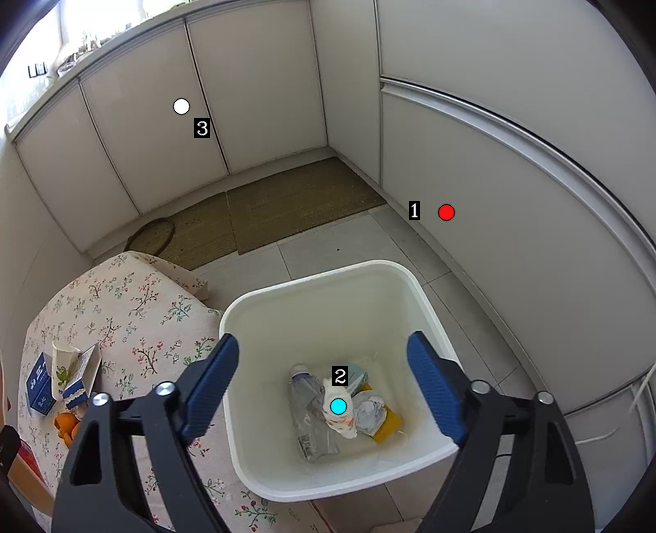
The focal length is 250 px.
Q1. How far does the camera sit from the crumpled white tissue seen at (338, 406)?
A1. 32.9 cm.

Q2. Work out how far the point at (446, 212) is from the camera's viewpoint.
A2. 46.3 cm.

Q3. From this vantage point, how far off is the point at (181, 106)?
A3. 59.7 cm.

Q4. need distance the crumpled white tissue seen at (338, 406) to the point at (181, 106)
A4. 92.0 cm.

